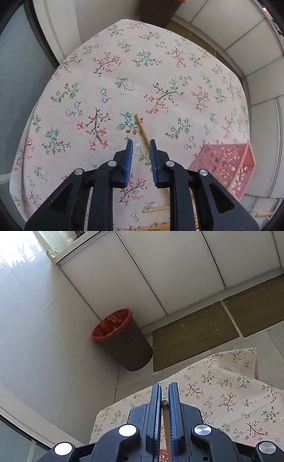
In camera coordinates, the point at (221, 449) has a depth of 0.07m.
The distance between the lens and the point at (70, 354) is 0.97m.
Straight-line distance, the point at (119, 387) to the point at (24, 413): 0.72m.
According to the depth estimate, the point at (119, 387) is 1.20m from the camera.
